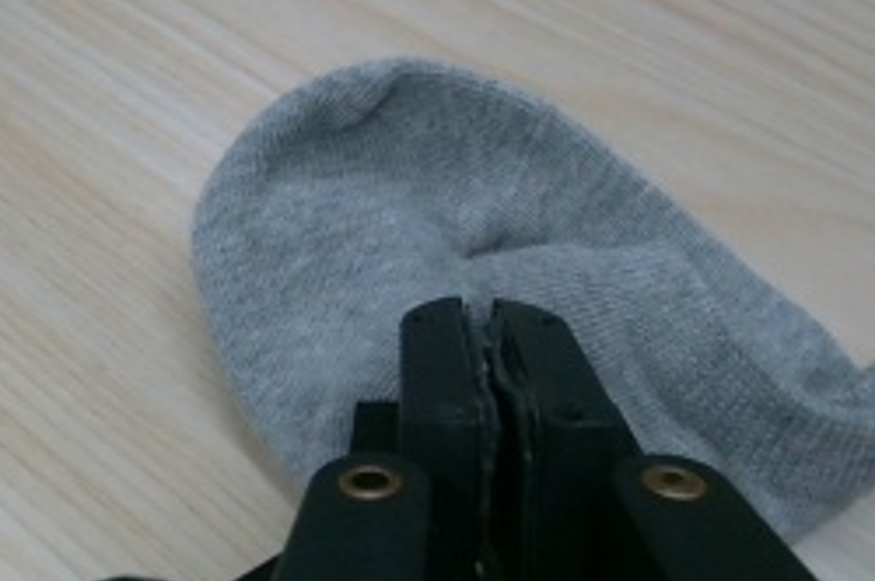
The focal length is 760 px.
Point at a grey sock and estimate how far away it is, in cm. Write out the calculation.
Location: (411, 187)
Edge pixels: (199, 250), (821, 325)
Apparent size = sqrt((821 - 199)^2 + (325 - 250)^2) = 627 px
Actual size ≈ 8.6 cm
Distance = focal length * actual size / apparent size = 760 * 8.6 / 627 = 10.4 cm
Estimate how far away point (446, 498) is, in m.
0.073
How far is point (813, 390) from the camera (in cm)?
9.8
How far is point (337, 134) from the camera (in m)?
0.114
